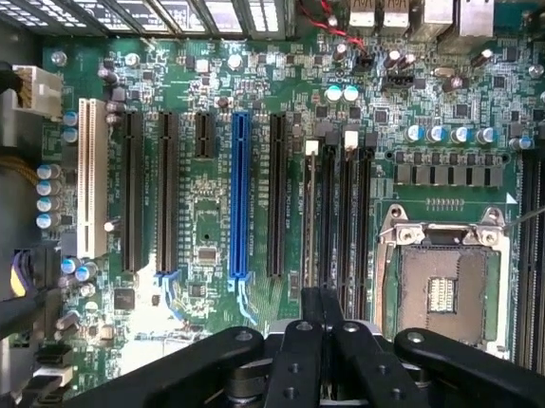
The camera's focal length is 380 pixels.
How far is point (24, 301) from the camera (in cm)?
16.1
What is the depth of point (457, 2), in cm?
18.3
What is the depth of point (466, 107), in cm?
21.1
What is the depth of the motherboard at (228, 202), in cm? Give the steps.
Actual span ≈ 27.3 cm
Opposite edges: (39, 217), (522, 180)
Span in the image = √((522 − 39)² + (217 − 180)²) = 484 px
Distance from the camera = focal length × actual span / span in the image = 380 × 27.3 / 484 = 21.4 cm
